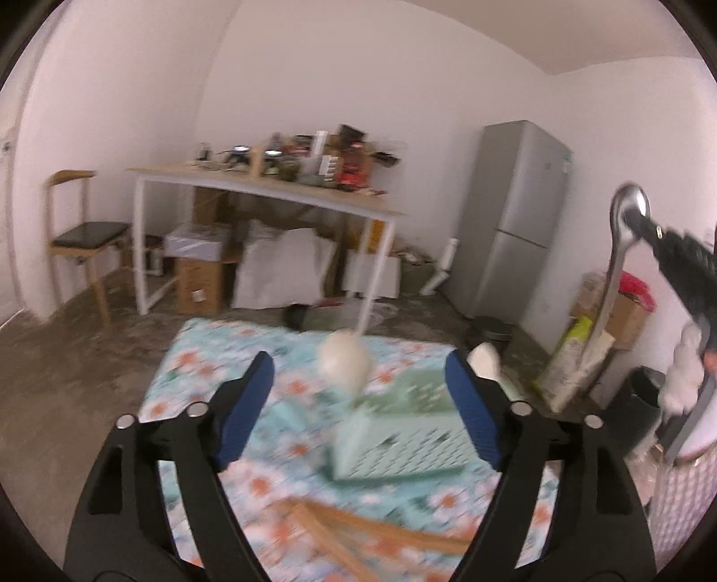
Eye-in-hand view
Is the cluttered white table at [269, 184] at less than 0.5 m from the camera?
Nope.
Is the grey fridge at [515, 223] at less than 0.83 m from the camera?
Nope.
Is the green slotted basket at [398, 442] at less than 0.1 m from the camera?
Nope.
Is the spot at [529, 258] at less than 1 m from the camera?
Nope.
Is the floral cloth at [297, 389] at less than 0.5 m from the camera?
Yep.
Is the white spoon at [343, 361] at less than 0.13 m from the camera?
Nope.
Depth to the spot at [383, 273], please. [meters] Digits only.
1.93
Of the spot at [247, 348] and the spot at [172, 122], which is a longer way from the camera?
spot at [172, 122]
